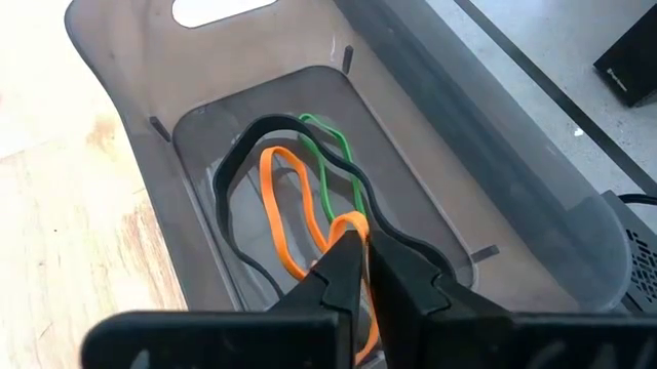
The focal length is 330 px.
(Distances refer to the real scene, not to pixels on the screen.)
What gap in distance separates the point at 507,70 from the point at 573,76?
0.279 m

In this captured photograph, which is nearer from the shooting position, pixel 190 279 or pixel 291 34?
pixel 190 279

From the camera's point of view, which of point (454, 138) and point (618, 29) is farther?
point (618, 29)

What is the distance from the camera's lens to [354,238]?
0.097 m

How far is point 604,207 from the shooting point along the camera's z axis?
0.105 metres

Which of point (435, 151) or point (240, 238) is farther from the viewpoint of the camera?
point (435, 151)

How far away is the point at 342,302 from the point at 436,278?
2.3cm

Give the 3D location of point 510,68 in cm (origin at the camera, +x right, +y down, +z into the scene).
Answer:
(75.2, -49.9, 137.8)

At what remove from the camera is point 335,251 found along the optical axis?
8.7 cm

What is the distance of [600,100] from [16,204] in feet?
5.723

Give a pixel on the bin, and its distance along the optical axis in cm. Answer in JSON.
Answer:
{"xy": [134, 92], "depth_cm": 16.0}

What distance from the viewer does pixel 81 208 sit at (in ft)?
0.588

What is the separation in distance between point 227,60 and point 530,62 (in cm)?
157.7

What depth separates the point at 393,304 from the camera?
0.253ft

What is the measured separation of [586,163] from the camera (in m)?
1.217

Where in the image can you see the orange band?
(293, 221)

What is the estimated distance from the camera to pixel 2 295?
0.525 ft

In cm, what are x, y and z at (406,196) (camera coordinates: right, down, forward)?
(4.3, 0.5, 19.2)

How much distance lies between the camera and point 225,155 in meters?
0.196
